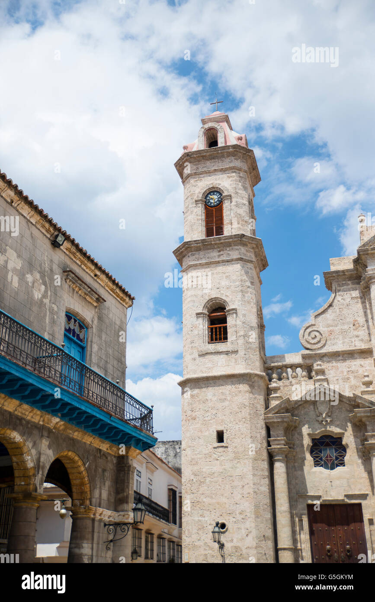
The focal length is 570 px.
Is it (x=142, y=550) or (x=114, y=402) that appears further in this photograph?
(x=142, y=550)

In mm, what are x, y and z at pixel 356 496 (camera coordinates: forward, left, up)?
(18109, -5335, -6162)

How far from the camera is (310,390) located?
65.4 feet

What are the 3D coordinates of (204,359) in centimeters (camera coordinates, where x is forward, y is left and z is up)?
(2045, -62, -208)

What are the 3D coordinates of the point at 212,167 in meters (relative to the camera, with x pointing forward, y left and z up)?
(23.67, -1.02, 5.50)

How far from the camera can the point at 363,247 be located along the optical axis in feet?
67.8

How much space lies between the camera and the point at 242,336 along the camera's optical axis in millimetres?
20250

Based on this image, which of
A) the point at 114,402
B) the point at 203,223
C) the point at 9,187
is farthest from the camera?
the point at 203,223

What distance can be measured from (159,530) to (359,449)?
1211 cm

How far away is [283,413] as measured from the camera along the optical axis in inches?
768

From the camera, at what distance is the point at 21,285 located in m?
12.3

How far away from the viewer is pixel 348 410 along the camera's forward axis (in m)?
19.4

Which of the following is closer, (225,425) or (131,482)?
(131,482)

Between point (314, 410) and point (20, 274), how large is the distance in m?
11.7

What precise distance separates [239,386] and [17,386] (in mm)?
10582

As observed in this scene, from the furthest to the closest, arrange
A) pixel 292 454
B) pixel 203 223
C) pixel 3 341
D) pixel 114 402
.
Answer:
pixel 203 223, pixel 292 454, pixel 114 402, pixel 3 341

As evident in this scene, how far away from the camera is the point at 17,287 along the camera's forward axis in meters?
12.2

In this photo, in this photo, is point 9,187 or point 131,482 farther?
point 131,482

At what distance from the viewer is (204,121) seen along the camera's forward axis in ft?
84.0

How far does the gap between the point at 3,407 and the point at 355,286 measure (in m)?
14.8

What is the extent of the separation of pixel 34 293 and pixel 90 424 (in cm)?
320

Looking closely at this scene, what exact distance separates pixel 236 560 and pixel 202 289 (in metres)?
9.38

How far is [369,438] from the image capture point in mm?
18344
